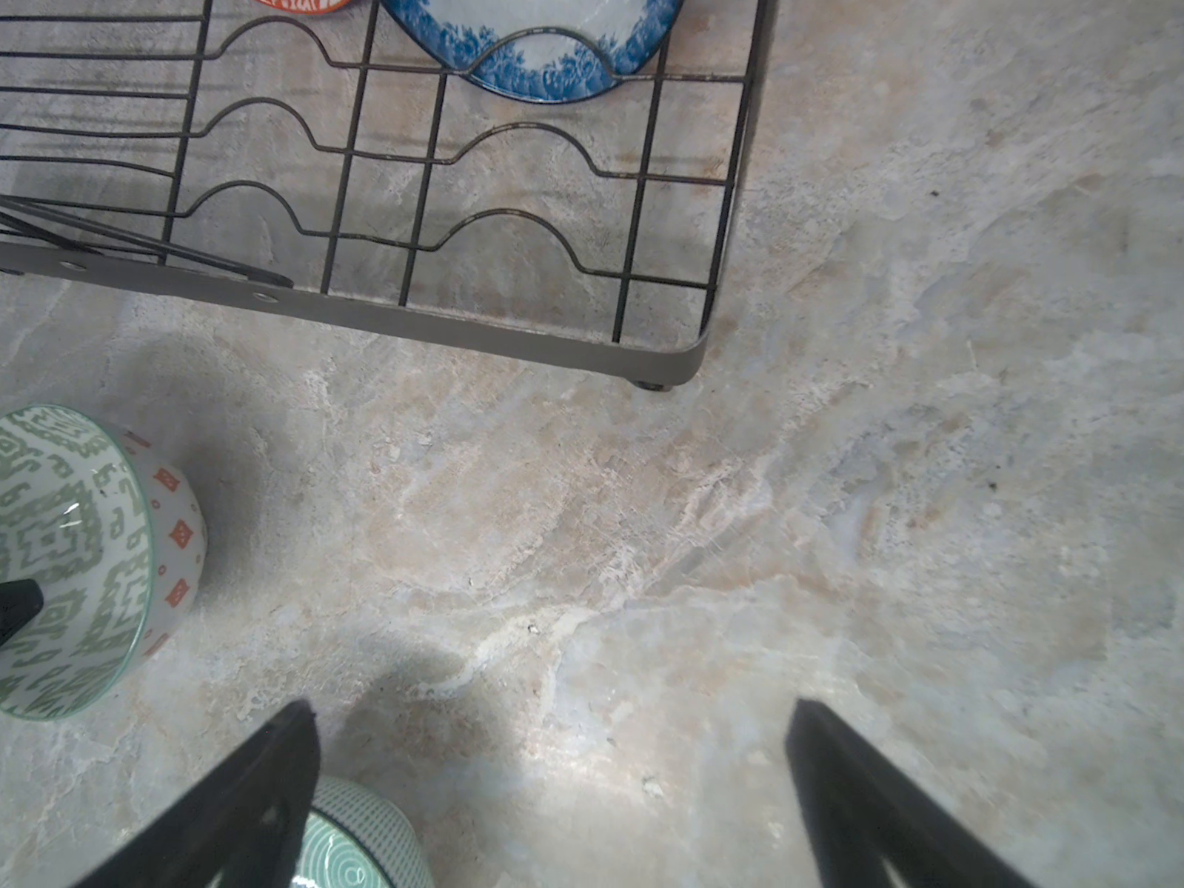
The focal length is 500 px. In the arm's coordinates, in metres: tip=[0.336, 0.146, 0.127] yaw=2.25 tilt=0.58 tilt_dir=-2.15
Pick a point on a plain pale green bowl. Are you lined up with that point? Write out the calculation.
Plain pale green bowl: pixel (349, 846)
Spot straight below the gripper: (619, 599)
Gap right in the picture: about -0.082 m
Gap up in the picture: about -0.067 m
Picture right, in the arm's axes = (cos(yaw), sin(yaw)) = (cos(2.25), sin(2.25)) = (-0.628, 0.778)
Picture up, in the arm's axes = (-sin(yaw), cos(yaw)) = (-0.778, -0.628)
Move = gap right * picture right + gap up * picture up = -0.082 * (-0.628, 0.778) + (-0.067) * (-0.778, -0.628) = (0.104, -0.022) m
New position = tip + move = (0.336, 0.146) + (0.104, -0.022) = (0.440, 0.124) m
Distance to move = sqrt(0.104^2 + (-0.022)^2) = 0.106 m
Lined up (within 0.02 m)? 0.106 >= 0.02, so no
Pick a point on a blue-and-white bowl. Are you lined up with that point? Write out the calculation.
Blue-and-white bowl: pixel (534, 68)
Spot straight below the gripper: (619, 599)
Gap right in the picture: about -0.033 m
Gap up in the picture: about 0.209 m
Picture right, in the arm's axes = (cos(yaw), sin(yaw)) = (cos(2.25), sin(2.25)) = (-0.628, 0.778)
Picture up, in the arm's axes = (-sin(yaw), cos(yaw)) = (-0.778, -0.628)
Move = gap right * picture right + gap up * picture up = -0.033 * (-0.628, 0.778) + 0.209 * (-0.778, -0.628) = (-0.142, -0.157) m
New position = tip + move = (0.336, 0.146) + (-0.142, -0.157) = (0.194, -0.011) m
Distance to move = sqrt((-0.142)^2 + (-0.157)^2) = 0.212 m
Lined up (within 0.02 m)? 0.212 >= 0.02, so no
